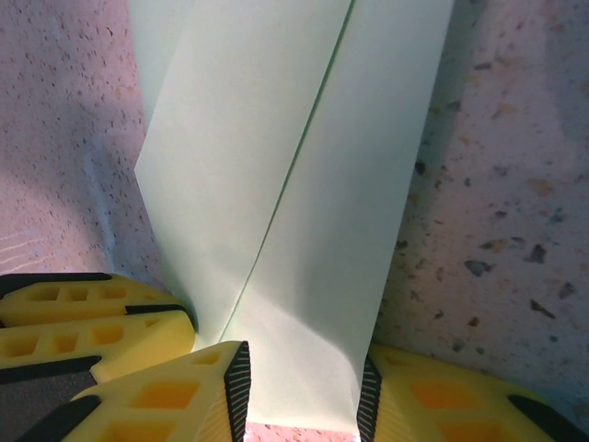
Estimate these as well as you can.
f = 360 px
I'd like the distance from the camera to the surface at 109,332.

around 11.9 centimetres

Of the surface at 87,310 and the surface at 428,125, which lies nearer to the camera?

the surface at 428,125

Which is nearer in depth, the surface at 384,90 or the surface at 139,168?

the surface at 384,90

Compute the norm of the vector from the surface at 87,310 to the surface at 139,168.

around 5.4 centimetres

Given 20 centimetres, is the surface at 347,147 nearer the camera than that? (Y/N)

Y

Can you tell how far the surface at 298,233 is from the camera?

around 9.1 centimetres

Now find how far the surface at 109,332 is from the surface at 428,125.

around 11.5 centimetres

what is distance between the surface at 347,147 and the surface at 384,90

around 1.3 centimetres

